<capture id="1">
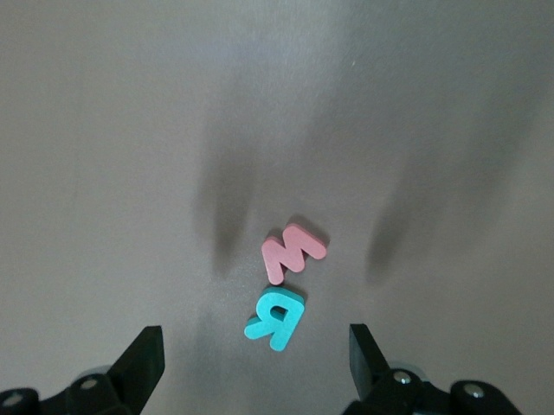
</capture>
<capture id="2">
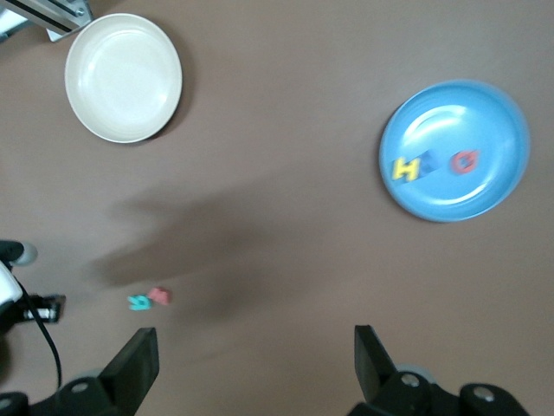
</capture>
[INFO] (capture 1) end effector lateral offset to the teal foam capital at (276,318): Right: 1.0 cm
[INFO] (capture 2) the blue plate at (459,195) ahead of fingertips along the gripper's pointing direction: 33.9 cm
